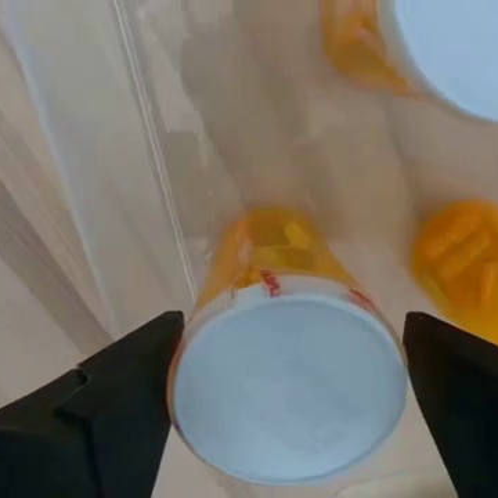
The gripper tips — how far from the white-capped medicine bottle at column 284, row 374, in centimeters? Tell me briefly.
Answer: 2.6 centimeters.
